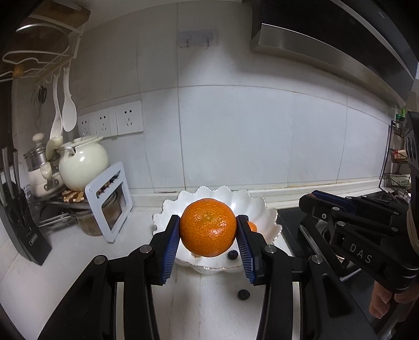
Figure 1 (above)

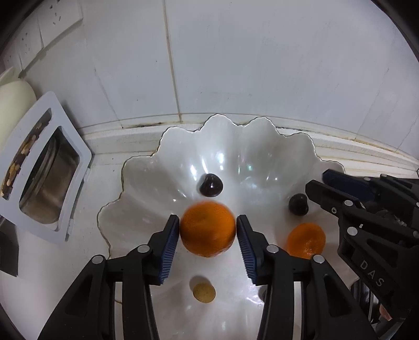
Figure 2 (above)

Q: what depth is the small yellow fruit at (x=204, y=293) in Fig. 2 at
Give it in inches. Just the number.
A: 5.1
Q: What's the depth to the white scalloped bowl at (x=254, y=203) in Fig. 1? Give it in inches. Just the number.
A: 16.7
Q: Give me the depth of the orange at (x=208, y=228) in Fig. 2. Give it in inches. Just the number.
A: 4.0
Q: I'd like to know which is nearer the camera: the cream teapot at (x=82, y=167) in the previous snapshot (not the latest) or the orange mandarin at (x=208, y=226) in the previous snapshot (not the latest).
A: orange mandarin
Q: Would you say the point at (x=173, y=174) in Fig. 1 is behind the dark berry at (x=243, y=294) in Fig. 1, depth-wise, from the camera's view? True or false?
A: True
